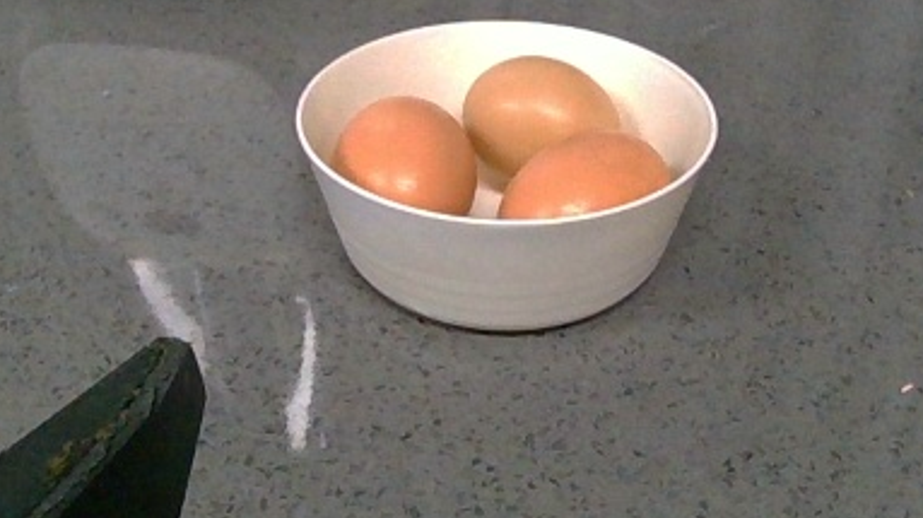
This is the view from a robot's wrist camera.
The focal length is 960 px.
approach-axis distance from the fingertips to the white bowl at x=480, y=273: 11.6 cm.
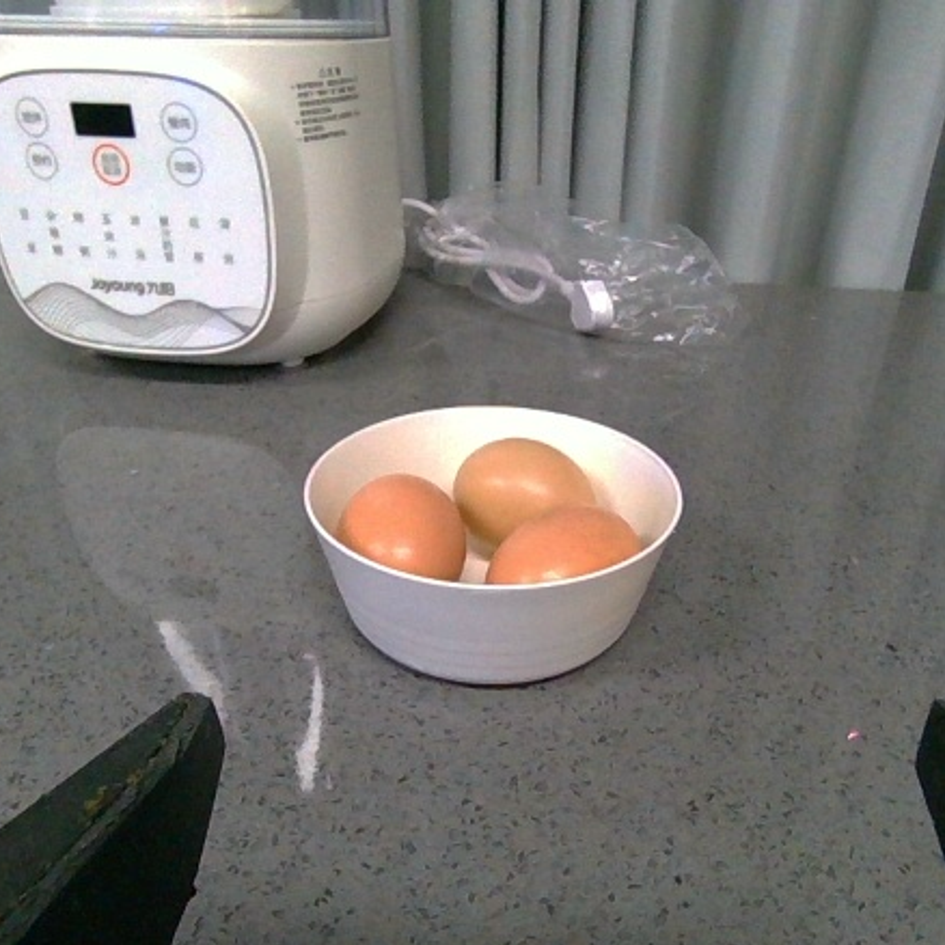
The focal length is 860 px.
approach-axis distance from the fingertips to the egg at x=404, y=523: 15.6 cm.
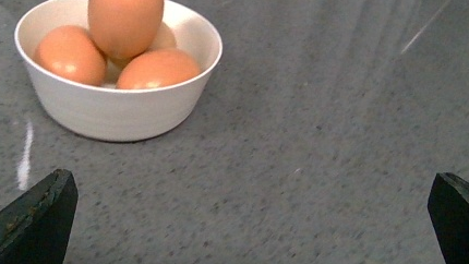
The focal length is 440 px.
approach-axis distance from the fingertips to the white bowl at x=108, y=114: 11.0 cm.
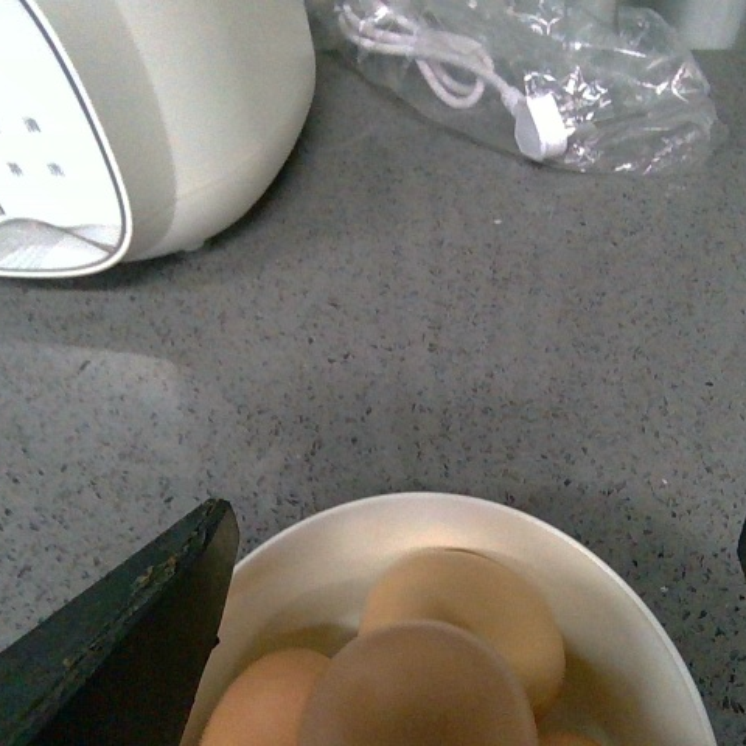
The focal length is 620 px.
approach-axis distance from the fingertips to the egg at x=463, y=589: 2.3 cm.
